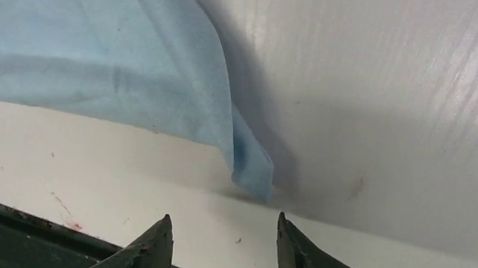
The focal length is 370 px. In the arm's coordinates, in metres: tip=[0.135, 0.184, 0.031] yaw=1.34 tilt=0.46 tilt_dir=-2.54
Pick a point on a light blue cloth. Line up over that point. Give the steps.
Light blue cloth: pixel (105, 37)
Where the gripper would land: (241, 199)
Error right in the picture ≈ -0.055 m
Error up in the picture ≈ 0.068 m
Picture right, in the arm's axes = (cos(yaw), sin(yaw)) = (cos(1.34), sin(1.34)) = (0.229, 0.973)
Picture up, in the arm's axes = (-sin(yaw), cos(yaw)) = (-0.973, 0.229)
Move = error right · picture right + error up · picture up = -0.055 · (0.229, 0.973) + 0.068 · (-0.973, 0.229) = (-0.079, -0.038) m
Goal = tip + move = (0.135, 0.184) + (-0.079, -0.038) = (0.056, 0.146) m
Distance to move = √((-0.079)² + (-0.038)²) = 0.088 m
Lined up before moving (within 0.02 m)? 0.088 ≥ 0.02, so no
